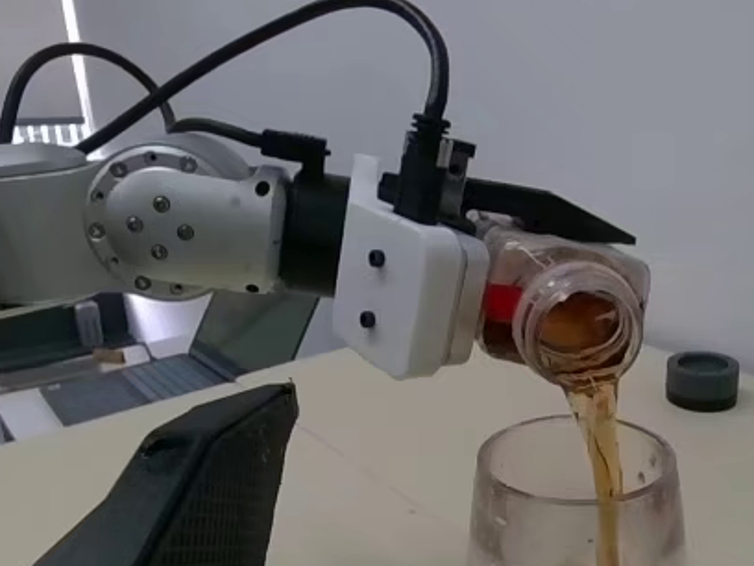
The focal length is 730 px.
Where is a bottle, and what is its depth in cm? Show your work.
Position in the image: (564, 302)
Edges: (485, 296), (642, 329)
Size in the image = sqrt((642 - 485)^2 + (329 - 296)^2) = 160 px
True size ≈ 4.9 cm
Depth = focal length * true size / size in the image = 730 * 4.9 / 160 = 22.4 cm
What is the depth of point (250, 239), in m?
0.255
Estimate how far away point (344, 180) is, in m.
0.270
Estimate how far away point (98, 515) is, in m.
0.064
